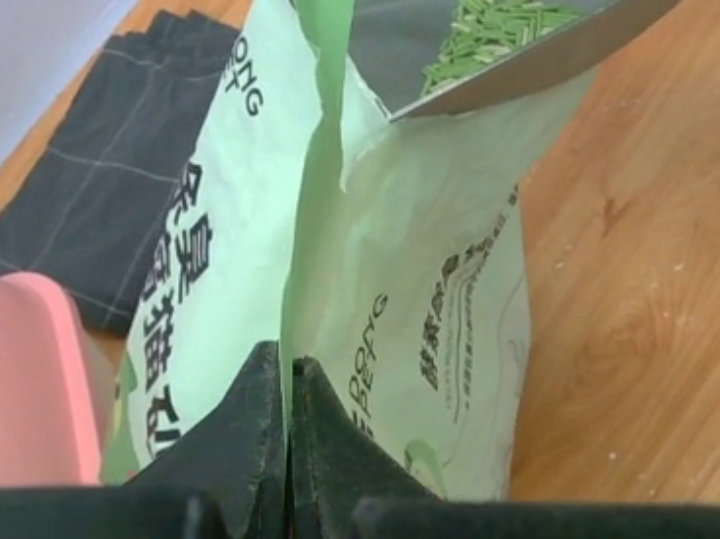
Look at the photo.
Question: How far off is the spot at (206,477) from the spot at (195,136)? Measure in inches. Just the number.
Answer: 18.5

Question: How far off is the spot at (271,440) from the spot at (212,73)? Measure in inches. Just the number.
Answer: 19.7

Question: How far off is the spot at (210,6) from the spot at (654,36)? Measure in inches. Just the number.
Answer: 14.4

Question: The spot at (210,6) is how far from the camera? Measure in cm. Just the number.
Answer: 64.1

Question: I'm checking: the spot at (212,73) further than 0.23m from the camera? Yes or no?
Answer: yes

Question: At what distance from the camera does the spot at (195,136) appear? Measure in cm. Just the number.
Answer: 52.7

